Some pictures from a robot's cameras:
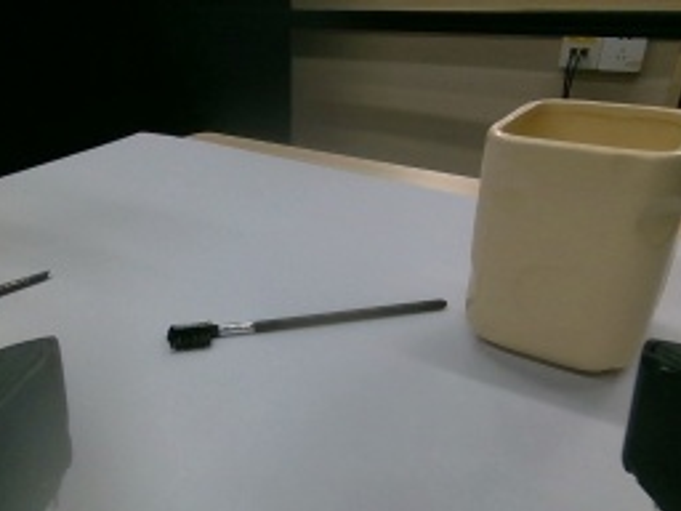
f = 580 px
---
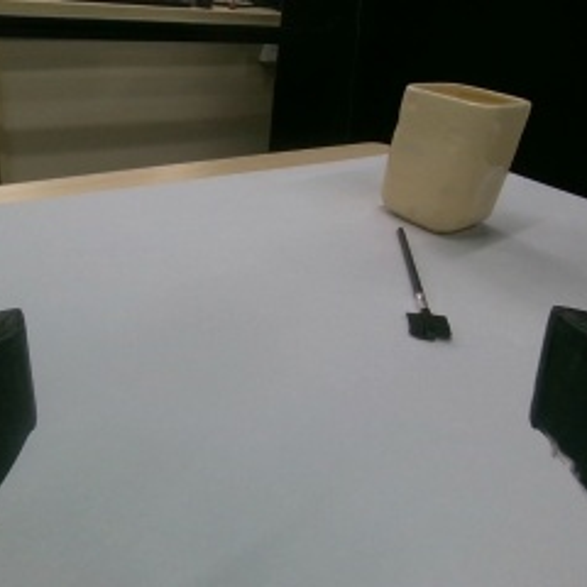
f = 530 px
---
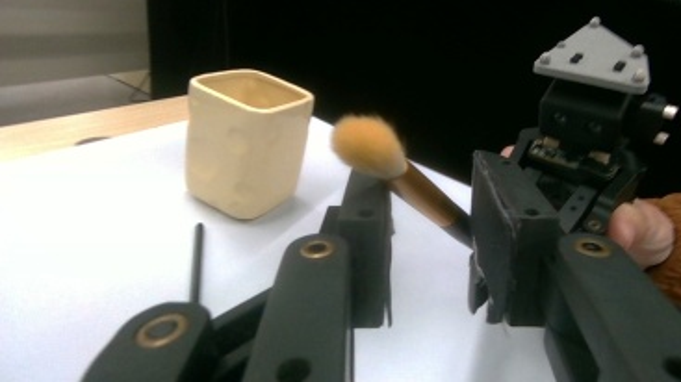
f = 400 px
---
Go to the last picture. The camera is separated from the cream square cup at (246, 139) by 316 millimetres.
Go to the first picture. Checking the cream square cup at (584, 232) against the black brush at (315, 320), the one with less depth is the cream square cup.
